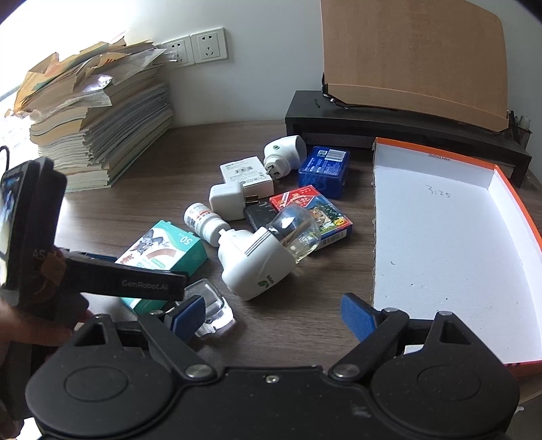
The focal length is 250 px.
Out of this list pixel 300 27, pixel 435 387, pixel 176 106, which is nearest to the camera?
pixel 435 387

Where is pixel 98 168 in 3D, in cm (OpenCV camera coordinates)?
(-33.4, -13.3, 38.5)

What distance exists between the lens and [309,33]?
408 millimetres

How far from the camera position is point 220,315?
0.686 ft

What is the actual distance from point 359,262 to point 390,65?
0.351m

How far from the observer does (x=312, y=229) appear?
23.4cm

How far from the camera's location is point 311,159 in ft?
1.123

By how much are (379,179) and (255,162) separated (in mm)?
188

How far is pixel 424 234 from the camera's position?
26.4 cm

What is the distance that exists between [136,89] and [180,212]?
0.384 metres

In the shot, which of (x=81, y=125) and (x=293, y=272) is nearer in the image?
(x=293, y=272)

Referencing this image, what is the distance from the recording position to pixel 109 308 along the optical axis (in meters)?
0.230

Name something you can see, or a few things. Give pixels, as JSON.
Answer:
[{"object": "orange-rimmed tray", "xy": [501, 176]}]

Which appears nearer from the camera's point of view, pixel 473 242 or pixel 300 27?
pixel 473 242

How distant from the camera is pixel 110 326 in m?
0.071

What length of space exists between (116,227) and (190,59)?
17.60 inches

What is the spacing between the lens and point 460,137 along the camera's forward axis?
1.011 ft

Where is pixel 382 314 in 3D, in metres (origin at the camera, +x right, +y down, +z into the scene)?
(0.046, 0.032, 0.094)
